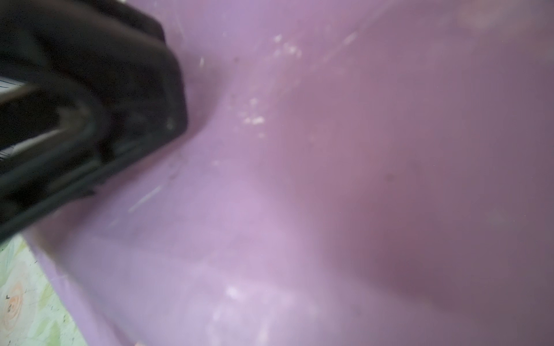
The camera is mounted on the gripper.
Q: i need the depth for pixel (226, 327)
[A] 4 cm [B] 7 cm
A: B
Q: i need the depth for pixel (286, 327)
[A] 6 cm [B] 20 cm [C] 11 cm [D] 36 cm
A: A
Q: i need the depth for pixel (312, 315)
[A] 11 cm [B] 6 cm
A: B
